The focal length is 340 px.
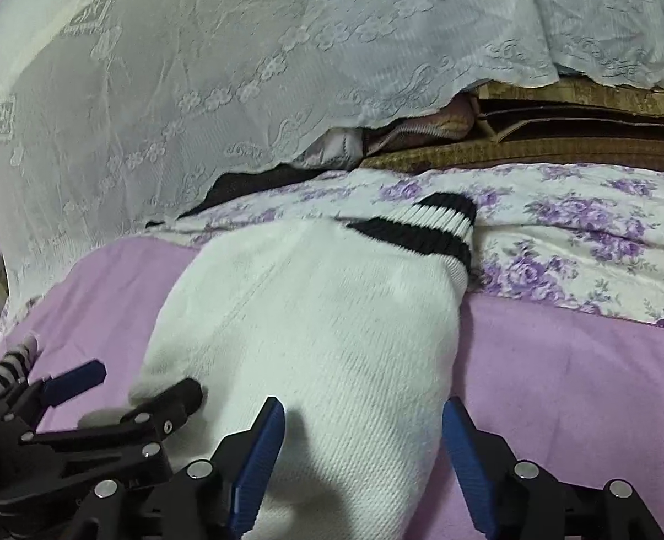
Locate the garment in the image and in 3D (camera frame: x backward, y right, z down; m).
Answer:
(319, 340), at (-0.155, -0.006, 0.032)

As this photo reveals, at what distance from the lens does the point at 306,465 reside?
0.108 m

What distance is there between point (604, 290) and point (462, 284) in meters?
0.101

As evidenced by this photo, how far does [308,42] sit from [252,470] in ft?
1.722

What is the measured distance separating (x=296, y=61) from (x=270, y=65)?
44 millimetres

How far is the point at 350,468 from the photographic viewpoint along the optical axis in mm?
102

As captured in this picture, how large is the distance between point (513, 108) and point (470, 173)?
19.8cm

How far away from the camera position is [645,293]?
0.148 m

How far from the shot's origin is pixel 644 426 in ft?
0.304

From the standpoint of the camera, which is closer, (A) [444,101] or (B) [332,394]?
(B) [332,394]

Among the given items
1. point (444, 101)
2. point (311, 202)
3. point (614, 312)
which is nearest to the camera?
point (614, 312)

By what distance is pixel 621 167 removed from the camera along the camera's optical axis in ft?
0.843

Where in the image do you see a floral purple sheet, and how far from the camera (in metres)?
(611, 252), 0.177 metres

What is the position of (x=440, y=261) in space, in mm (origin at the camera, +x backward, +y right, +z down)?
(-193, 63, -6)

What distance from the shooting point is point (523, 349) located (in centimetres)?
16.2

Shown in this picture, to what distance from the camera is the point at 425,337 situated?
0.494 ft

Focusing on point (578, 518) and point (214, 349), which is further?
point (214, 349)

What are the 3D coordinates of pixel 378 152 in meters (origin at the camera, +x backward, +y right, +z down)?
(-0.508, 0.069, -0.186)

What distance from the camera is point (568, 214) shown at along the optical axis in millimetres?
208
